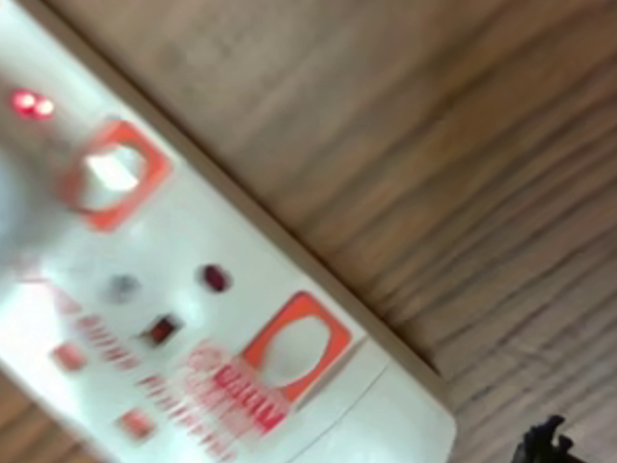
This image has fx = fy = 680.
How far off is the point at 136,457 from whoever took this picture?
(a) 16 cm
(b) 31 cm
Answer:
a
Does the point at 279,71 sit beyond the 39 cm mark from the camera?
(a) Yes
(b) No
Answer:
b
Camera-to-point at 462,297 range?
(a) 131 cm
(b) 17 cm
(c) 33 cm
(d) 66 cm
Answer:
b
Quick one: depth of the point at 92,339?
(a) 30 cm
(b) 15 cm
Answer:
b
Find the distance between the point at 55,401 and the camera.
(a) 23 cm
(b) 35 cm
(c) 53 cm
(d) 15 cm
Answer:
d
